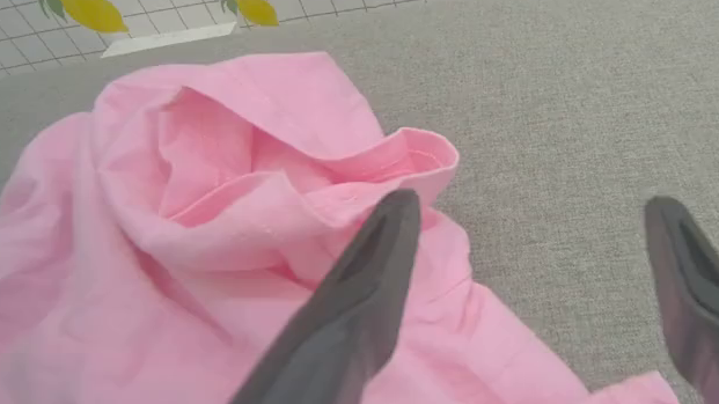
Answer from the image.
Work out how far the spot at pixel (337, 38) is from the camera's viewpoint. Roughly 39.2 centimeters.
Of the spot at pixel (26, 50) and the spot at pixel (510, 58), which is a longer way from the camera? The spot at pixel (26, 50).
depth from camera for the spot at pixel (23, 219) Roughly 25.3 centimeters.
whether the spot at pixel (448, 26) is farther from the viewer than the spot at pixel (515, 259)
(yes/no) Yes.
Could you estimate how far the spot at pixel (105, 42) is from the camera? Roughly 106.4 centimeters.
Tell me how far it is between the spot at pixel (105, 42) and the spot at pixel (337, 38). Roughly 79.9 centimeters.
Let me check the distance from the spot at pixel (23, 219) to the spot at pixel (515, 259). Roughly 18.7 centimeters.
